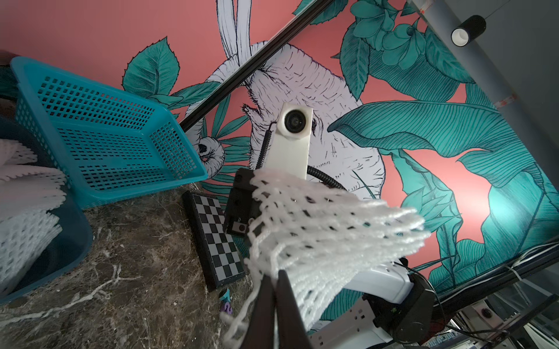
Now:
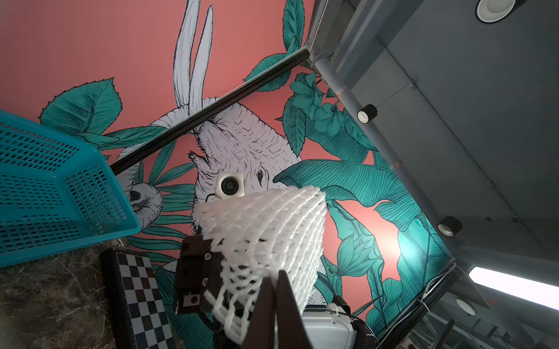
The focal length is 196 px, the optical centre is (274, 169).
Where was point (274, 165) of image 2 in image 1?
[329, 113]
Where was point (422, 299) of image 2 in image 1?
[513, 267]
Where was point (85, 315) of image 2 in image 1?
[176, 237]
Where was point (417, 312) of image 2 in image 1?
[501, 278]
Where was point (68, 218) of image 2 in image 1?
[156, 167]
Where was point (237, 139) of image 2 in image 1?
[288, 86]
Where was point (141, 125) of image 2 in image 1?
[198, 82]
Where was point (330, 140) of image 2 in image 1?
[403, 76]
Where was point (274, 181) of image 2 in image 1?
[329, 129]
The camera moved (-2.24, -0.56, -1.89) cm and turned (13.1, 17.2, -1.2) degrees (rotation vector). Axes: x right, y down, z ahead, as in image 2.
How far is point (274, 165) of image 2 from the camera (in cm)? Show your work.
In image 1: (329, 113)
Lens distortion: small
With the camera's turn undone = (329, 113) rotated by (-13.1, -17.2, 1.2) degrees = (268, 161)
Disparity in x = 268 − 274 = -6 px, too small to triangulate
Depth by eye ≈ 78.1 cm
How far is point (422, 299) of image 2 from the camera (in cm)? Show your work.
In image 1: (513, 267)
Lens distortion: small, but non-square pixels can throw off triangulation
Depth by eye ≈ 72.1 cm
